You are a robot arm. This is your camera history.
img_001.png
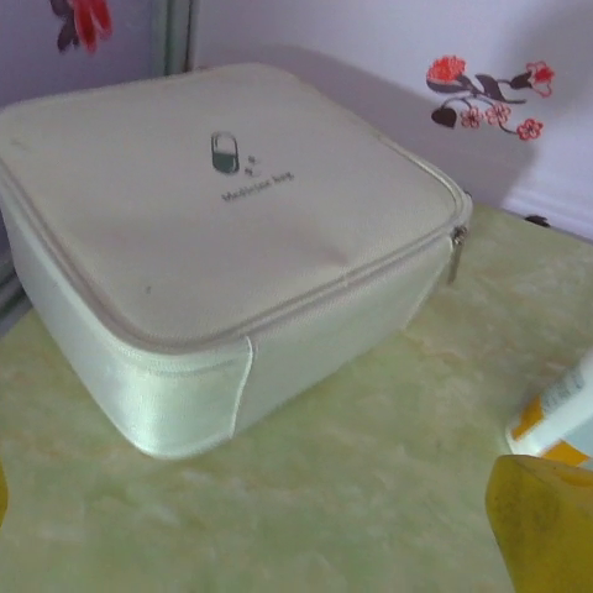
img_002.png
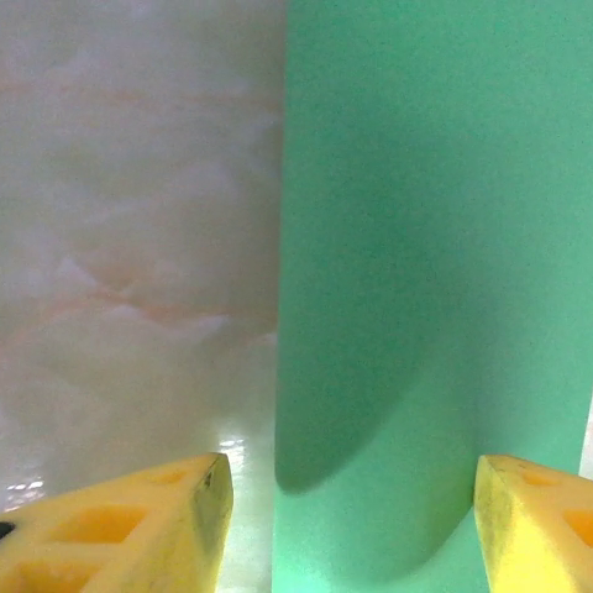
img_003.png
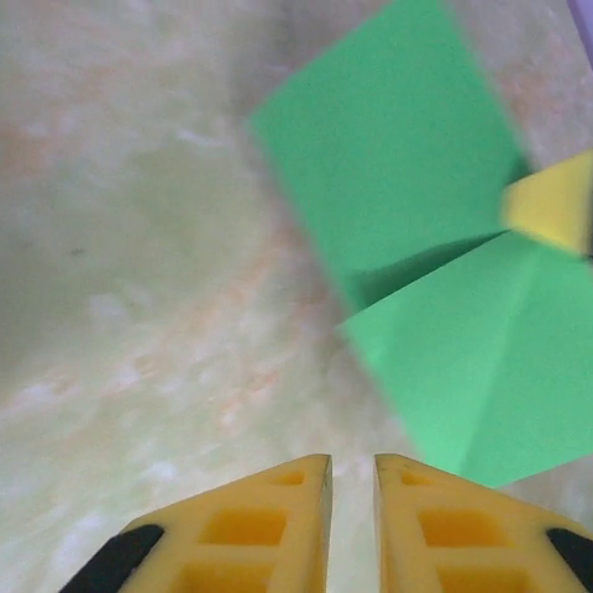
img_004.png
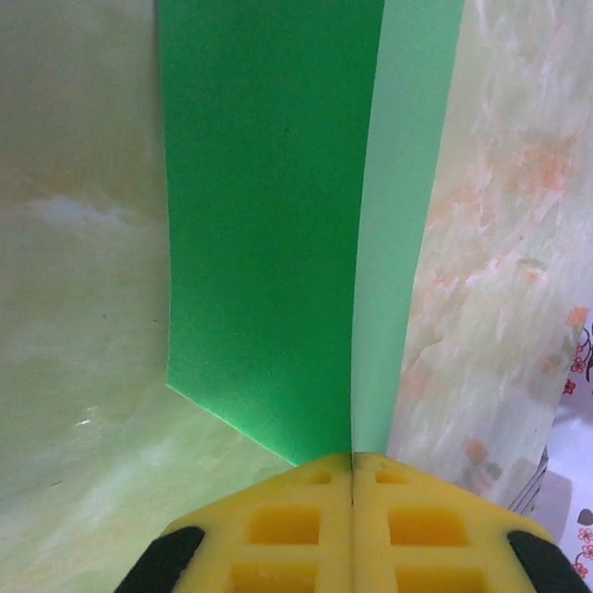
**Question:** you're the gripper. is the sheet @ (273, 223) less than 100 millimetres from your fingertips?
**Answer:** yes

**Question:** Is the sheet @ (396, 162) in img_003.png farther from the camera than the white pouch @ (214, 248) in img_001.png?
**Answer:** no

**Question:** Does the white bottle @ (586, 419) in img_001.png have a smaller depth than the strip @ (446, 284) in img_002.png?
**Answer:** no

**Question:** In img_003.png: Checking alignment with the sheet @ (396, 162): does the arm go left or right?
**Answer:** right

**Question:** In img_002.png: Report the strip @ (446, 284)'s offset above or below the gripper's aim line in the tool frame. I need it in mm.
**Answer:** up: 21 millimetres

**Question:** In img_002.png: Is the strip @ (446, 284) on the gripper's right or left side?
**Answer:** right

